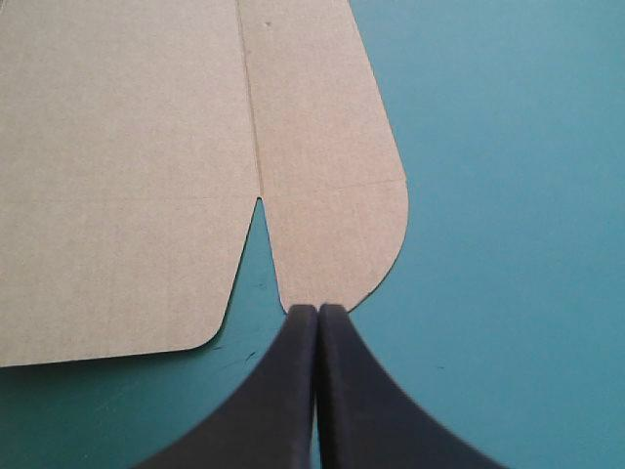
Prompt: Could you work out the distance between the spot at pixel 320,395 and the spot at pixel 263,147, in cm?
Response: Somewhere around 26.2 cm.

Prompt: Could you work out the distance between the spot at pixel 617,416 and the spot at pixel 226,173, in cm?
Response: Somewhere around 26.4 cm.

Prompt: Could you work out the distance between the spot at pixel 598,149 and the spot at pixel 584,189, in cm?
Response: Somewhere around 4.1 cm.

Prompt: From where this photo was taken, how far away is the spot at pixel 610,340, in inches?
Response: That's 10.5 in.

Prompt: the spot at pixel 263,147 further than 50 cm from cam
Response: No

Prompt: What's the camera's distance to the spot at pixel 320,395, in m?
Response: I'd estimate 0.100 m.

